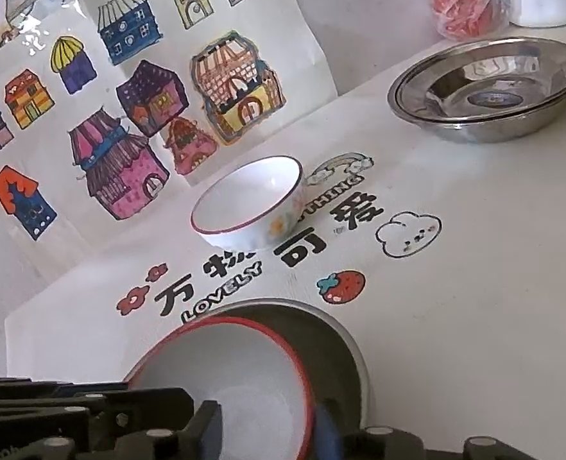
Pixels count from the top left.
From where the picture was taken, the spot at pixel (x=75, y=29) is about 15.2 inches away.
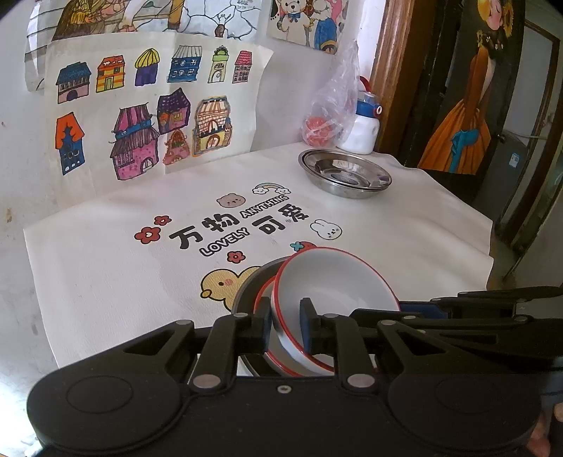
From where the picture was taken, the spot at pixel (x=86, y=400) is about 1.6 inches away.
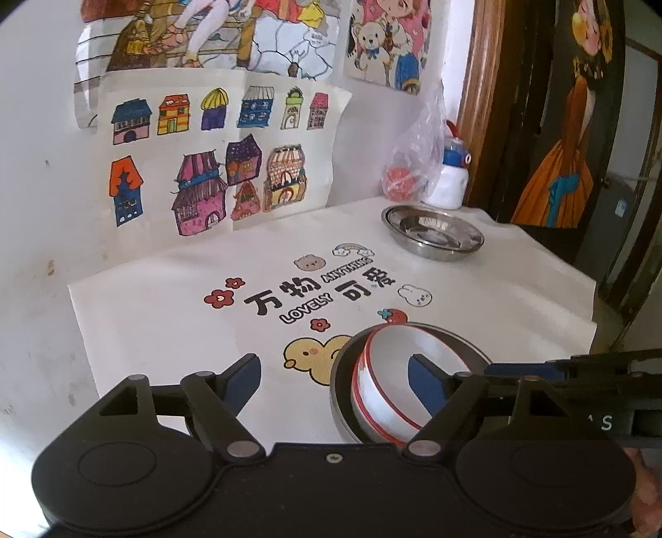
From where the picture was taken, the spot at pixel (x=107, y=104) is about 8.6 inches away.
